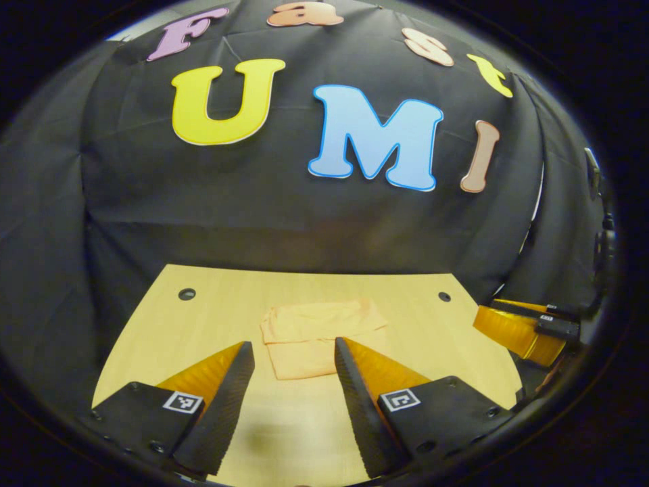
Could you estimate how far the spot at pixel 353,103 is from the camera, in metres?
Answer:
0.592 metres
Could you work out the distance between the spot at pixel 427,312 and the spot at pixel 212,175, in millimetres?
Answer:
970 millimetres
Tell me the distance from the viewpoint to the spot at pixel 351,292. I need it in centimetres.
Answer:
83.3 centimetres
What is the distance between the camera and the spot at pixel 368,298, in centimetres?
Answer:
79.6 centimetres
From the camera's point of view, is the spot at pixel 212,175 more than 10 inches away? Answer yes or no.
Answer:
yes
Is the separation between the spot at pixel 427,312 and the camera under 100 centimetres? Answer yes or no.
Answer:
yes
